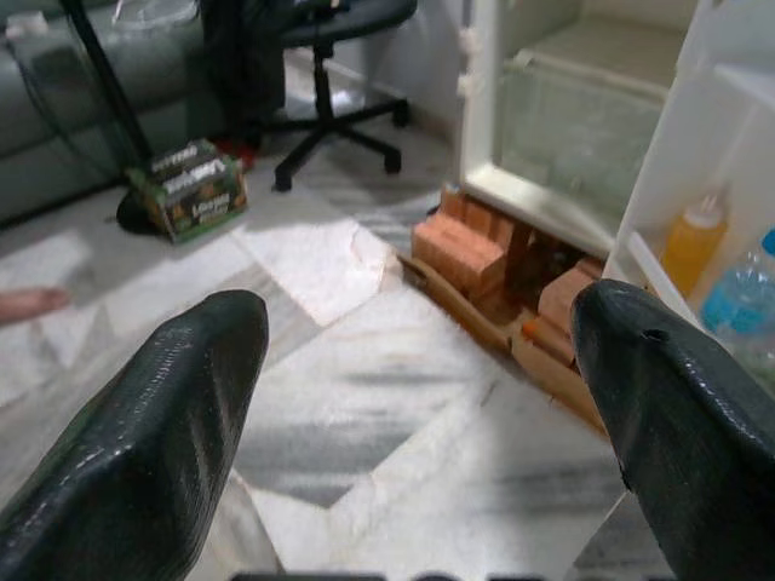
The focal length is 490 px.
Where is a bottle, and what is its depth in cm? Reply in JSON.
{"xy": [698, 230], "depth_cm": 54.9}
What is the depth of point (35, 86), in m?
1.16
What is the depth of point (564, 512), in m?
0.74
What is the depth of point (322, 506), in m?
0.77
